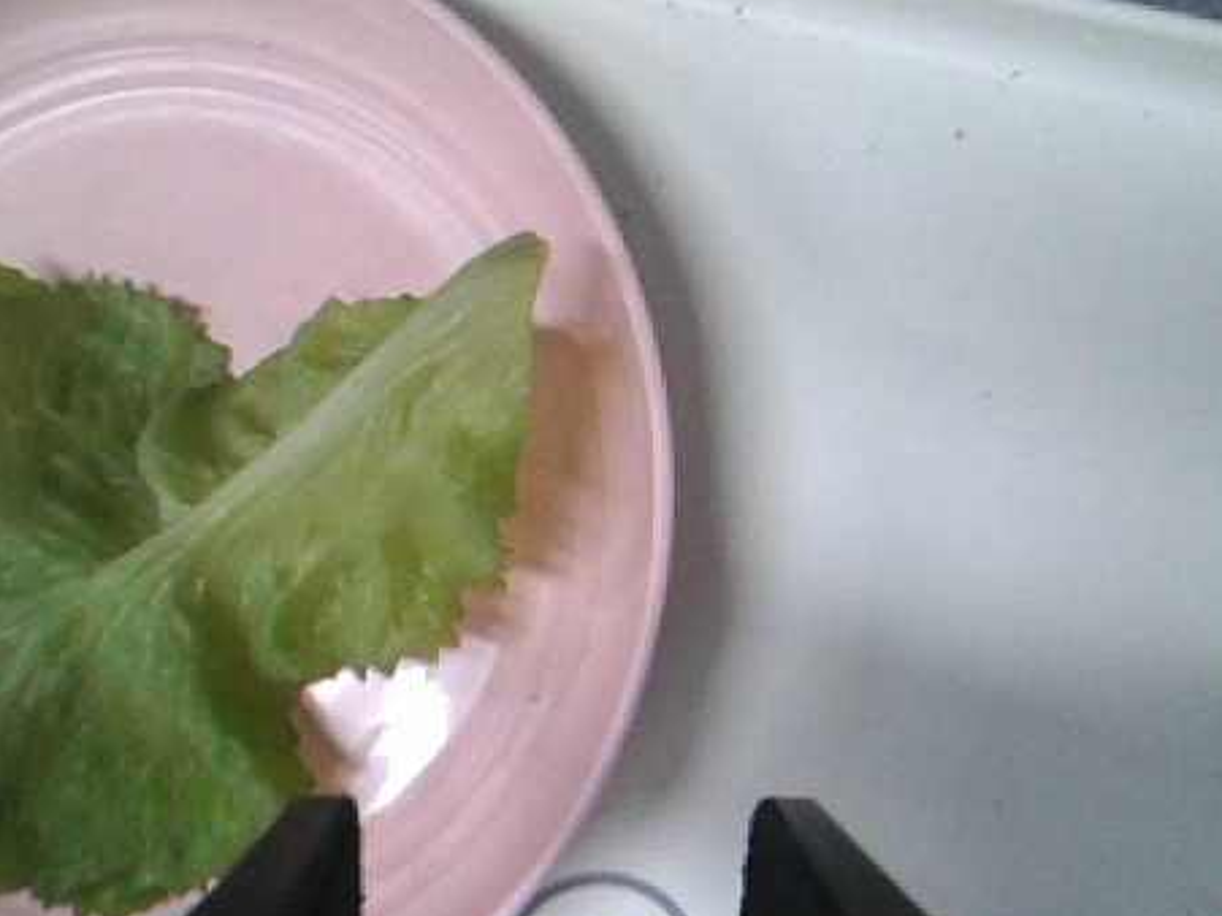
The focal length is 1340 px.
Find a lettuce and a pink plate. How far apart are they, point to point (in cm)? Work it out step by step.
Lettuce: pixel (50, 562), depth ≈ 22.4 cm
Pink plate: pixel (253, 136), depth ≈ 24.8 cm
Gap across the image ≈ 8.3 cm
Depth gap = 24.8 - 22.4 = 2.4 cm
Distance = √(gap across the image² + depth gap²) = √(8.3² + 2.4²) = 8.6 cm
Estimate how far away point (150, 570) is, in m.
0.22
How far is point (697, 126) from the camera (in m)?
0.23
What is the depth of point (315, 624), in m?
0.21
